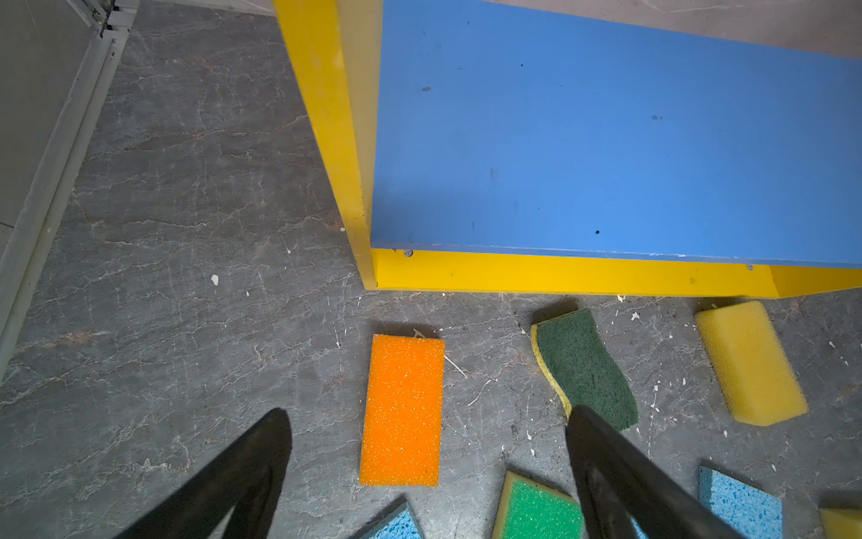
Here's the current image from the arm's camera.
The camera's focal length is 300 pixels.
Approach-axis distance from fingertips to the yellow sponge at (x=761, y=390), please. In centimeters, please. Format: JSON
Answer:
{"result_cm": 15.9}
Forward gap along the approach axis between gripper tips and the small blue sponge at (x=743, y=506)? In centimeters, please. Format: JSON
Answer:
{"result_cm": 9.6}
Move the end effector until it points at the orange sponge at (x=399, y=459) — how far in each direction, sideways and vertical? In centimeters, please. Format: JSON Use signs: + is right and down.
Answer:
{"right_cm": -2.6, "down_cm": 17.3}
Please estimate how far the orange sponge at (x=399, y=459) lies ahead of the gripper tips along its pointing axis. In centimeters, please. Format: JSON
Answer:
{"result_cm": 9.6}
